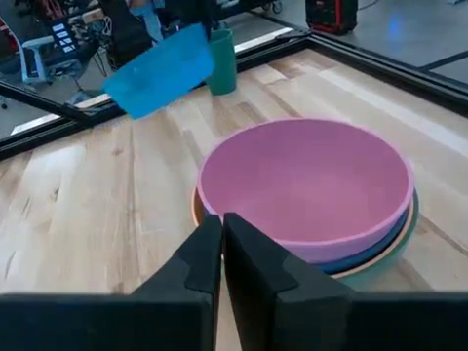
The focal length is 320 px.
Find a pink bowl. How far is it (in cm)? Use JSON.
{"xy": [307, 190], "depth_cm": 29.4}
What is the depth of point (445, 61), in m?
1.927
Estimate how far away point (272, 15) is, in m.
3.543
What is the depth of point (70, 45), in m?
2.240
